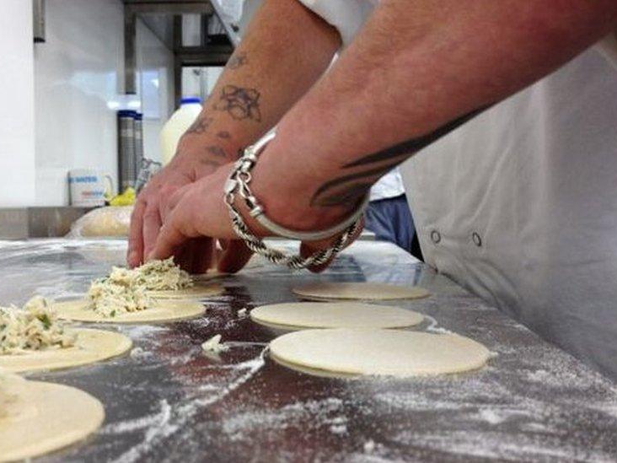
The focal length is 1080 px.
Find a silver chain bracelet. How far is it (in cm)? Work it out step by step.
Pixel: (258, 213)
Edges: (226, 181), (335, 254)
Apparent size = sqrt((335 - 226)**2 + (254 - 181)**2) = 131 px
True size ~ 8.8 cm
Distance from the camera = focal length * true size / apparent size = 1080 * 8.8 / 131 = 72.5 cm
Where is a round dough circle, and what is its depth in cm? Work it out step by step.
Pixel: (379, 352)
Edges: (270, 348), (489, 355)
Apparent size = sqrt((489 - 270)**2 + (355 - 348)**2) = 219 px
True size ~ 12.3 cm
Distance from the camera = focal length * true size / apparent size = 1080 * 12.3 / 219 = 60.7 cm
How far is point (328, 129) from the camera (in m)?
0.622
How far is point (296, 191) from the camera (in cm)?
67.5
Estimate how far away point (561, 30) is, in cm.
52.7
